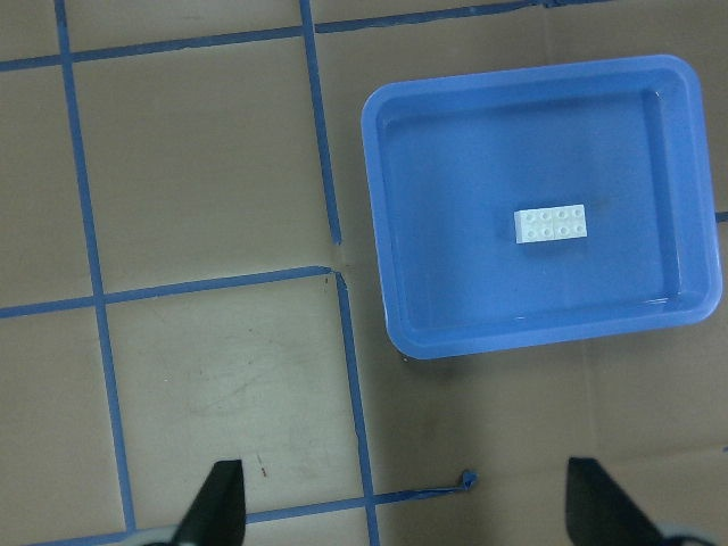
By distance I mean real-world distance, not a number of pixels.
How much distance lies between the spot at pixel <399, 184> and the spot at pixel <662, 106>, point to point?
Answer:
about 281 millimeters
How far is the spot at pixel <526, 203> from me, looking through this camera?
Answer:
about 538 millimeters
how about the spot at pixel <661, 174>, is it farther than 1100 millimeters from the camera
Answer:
nope
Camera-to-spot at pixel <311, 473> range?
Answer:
about 534 millimeters
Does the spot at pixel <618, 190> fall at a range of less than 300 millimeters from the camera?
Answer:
nope
